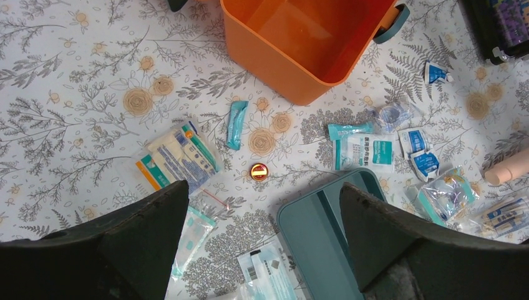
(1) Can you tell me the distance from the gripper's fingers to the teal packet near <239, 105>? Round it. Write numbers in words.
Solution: twenty-five centimetres
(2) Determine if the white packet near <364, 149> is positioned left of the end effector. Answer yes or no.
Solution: no
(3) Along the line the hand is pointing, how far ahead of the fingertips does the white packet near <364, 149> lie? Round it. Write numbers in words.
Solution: nineteen centimetres
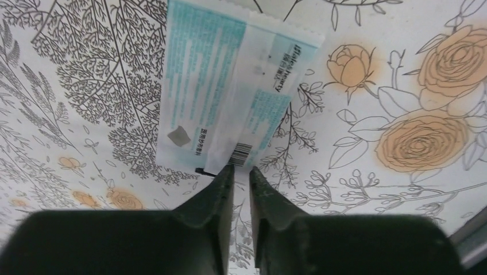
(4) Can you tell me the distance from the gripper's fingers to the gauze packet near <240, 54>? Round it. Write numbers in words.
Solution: seven centimetres
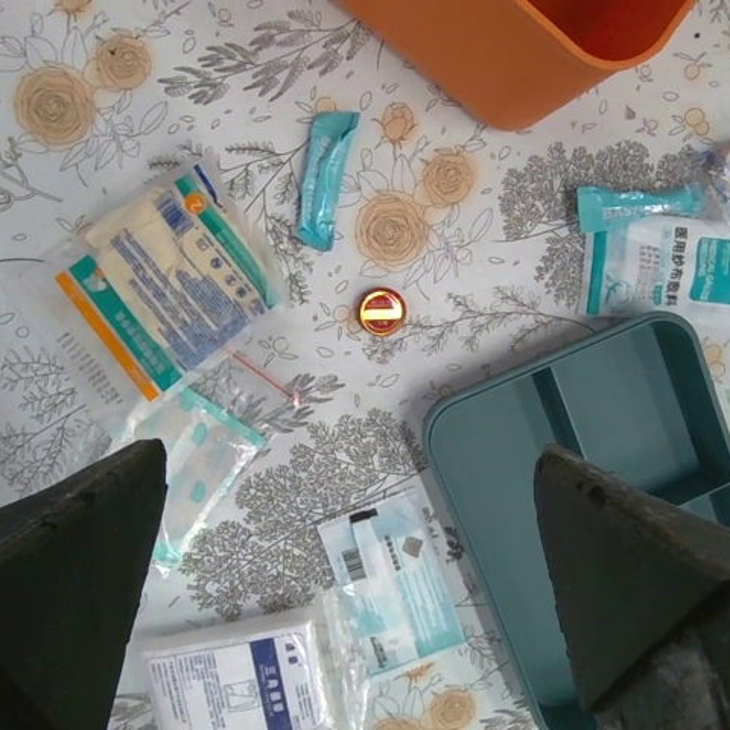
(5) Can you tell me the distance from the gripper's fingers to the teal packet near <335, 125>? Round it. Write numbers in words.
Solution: twenty-four centimetres
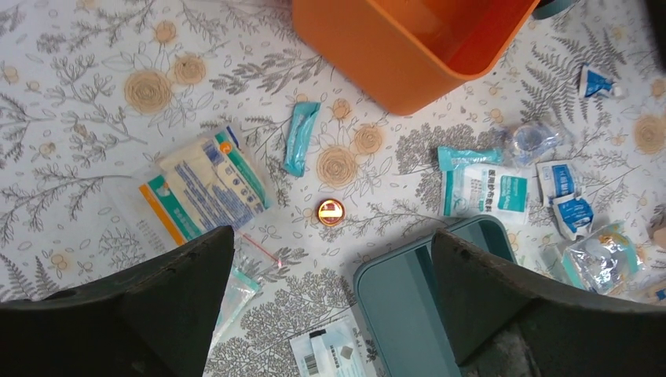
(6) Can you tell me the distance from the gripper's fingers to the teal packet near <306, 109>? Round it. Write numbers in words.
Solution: nineteen centimetres
